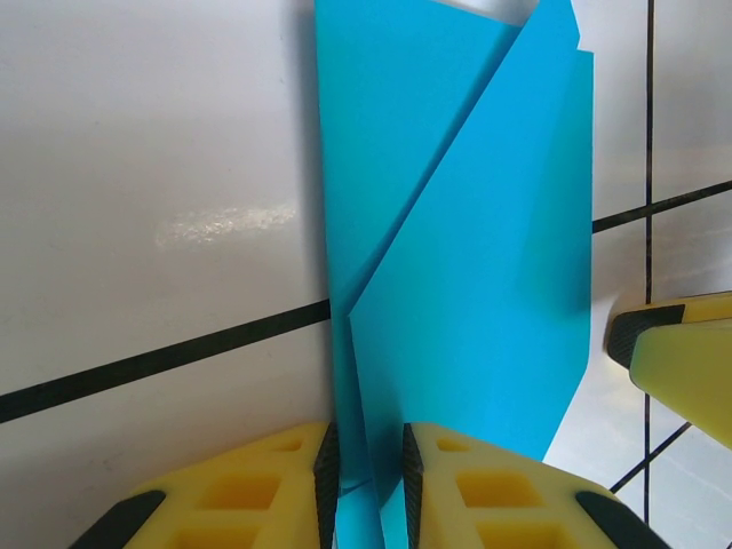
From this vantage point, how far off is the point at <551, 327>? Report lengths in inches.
About 5.1 inches
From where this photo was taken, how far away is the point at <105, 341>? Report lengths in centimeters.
About 6.9 centimeters
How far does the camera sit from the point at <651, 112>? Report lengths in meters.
About 0.150 meters
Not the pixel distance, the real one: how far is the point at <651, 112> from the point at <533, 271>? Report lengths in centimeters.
About 7.9 centimeters
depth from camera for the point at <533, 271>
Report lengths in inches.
About 4.8 inches
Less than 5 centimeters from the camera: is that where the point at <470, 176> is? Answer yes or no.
No
